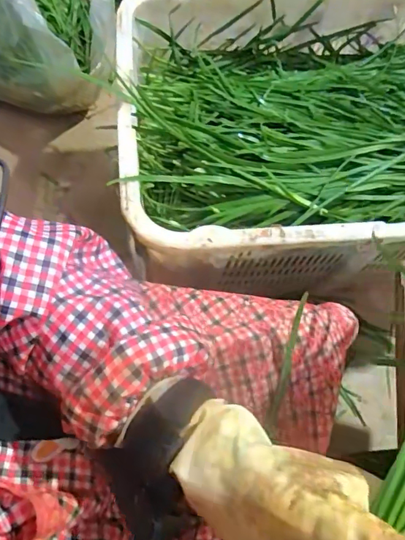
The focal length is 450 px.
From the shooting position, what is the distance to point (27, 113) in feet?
3.422

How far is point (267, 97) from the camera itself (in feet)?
2.557

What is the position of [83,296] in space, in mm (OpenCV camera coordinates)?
(-84, 17, 316)

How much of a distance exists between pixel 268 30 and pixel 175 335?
0.709m

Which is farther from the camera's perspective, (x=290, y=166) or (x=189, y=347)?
(x=290, y=166)

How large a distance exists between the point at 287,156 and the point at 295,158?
0.040 ft

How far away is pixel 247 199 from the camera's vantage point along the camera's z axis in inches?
25.44

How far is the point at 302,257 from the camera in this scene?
2.339 ft

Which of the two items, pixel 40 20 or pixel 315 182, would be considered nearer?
pixel 315 182

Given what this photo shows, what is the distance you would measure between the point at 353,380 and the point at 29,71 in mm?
892

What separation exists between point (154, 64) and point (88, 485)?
0.707m

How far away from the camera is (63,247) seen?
0.310m

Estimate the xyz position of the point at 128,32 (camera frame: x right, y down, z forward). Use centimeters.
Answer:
(-11.9, -38.3, 68.2)

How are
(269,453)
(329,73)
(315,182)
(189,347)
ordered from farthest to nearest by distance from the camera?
(329,73)
(315,182)
(189,347)
(269,453)

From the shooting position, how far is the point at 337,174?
2.134 ft

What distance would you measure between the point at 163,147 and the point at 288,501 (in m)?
0.577

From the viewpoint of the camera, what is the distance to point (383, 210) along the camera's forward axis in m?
0.661

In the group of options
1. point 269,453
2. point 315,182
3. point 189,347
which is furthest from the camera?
point 315,182

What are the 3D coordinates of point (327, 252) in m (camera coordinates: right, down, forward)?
(0.182, -0.030, 0.685)

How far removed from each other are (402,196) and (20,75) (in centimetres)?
78.1

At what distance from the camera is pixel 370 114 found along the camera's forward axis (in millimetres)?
768

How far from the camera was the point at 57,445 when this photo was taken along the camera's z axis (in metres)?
0.351

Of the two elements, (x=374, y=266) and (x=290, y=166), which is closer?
(x=290, y=166)
